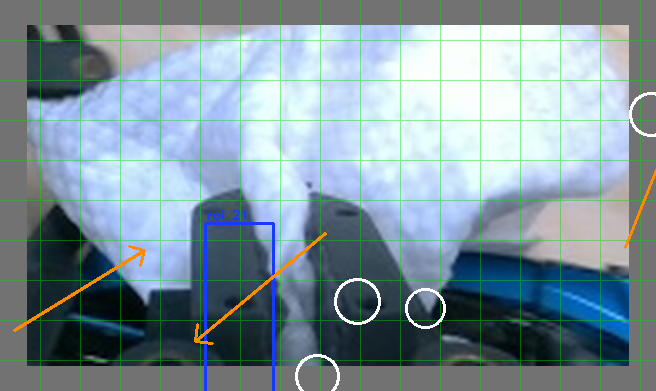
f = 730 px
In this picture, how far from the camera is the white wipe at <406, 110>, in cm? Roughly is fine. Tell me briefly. That's 10 cm.
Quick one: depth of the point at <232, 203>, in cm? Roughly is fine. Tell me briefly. That's 9 cm.
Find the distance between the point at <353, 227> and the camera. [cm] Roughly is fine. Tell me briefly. The point at <353, 227> sits about 9 cm away.
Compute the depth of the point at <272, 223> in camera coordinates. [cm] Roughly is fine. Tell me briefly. Roughly 9 cm.
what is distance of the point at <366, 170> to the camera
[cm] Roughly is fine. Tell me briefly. Its depth is about 10 cm.
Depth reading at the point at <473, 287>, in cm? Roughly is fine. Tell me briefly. Around 12 cm.
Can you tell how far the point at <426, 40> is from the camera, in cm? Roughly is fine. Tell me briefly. 10 cm from the camera.
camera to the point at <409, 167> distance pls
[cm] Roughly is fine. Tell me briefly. That's 10 cm.
